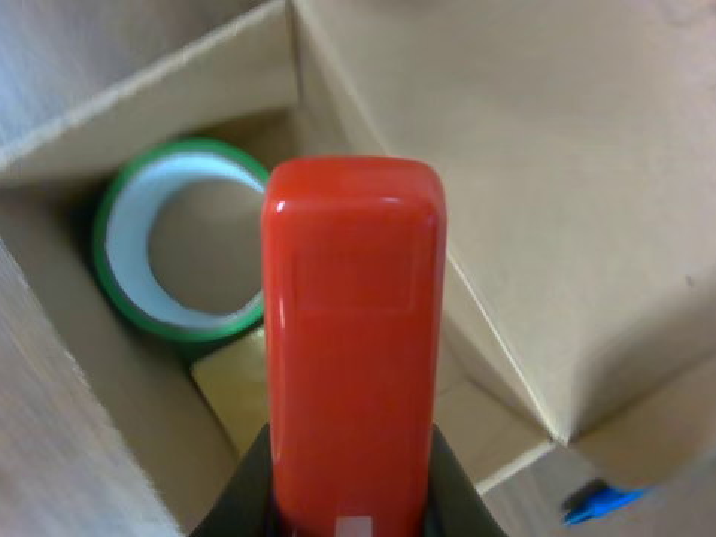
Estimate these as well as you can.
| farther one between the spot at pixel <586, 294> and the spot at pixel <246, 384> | The spot at pixel <246, 384> |
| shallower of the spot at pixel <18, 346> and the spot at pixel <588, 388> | The spot at pixel <588, 388> |
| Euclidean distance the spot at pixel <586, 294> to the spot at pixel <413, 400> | 13.6 cm |
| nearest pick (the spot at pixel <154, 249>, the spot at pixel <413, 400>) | The spot at pixel <413, 400> |
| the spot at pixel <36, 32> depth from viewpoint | 26.0 cm |
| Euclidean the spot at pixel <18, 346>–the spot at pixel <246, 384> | 12.9 cm |
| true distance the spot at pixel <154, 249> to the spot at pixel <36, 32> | 13.5 cm |
